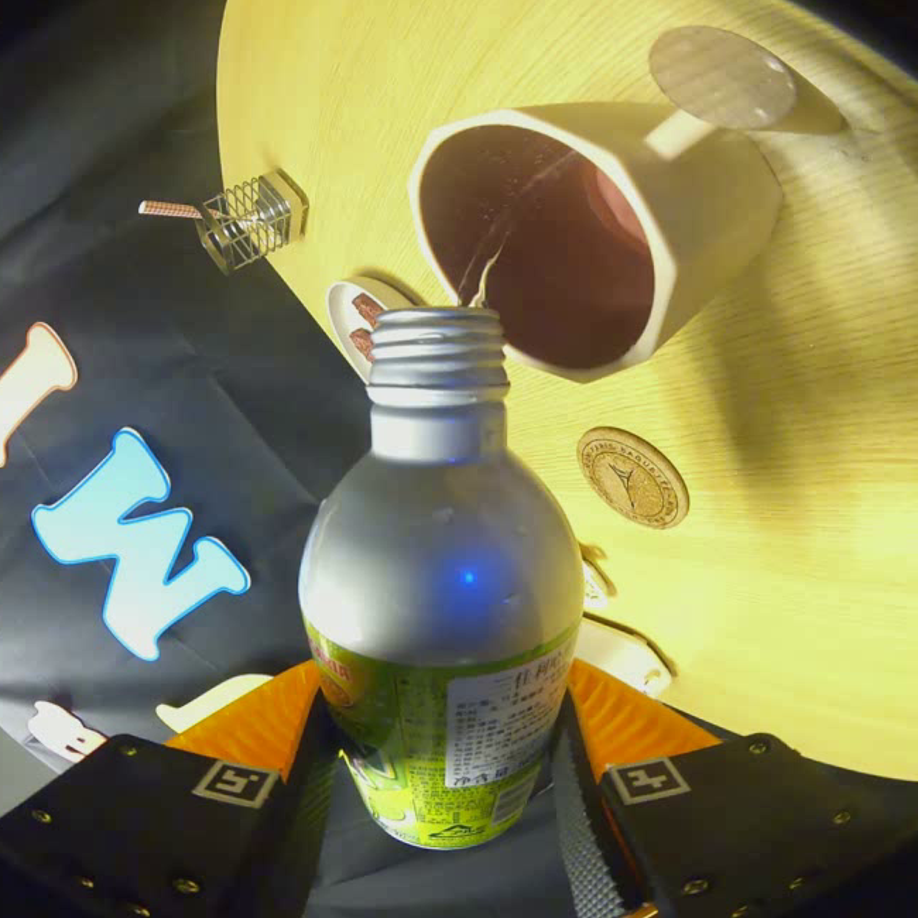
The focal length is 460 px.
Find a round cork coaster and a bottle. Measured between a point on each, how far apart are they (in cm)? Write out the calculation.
Round cork coaster: at (636, 480), depth: about 37.0 cm
Bottle: at (441, 582), depth: about 7.8 cm
Offset in the image plane: about 16.2 cm
Depth offset = 37.0 - 7.8 = 29.2 cm
Distance = sqrt(offset in the image plane^2 + depth offset^2) = sqrt(16.2^2 + 29.2^2) = 33.4 cm
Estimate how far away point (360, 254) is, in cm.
41.9
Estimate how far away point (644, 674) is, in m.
0.446
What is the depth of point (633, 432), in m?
0.337
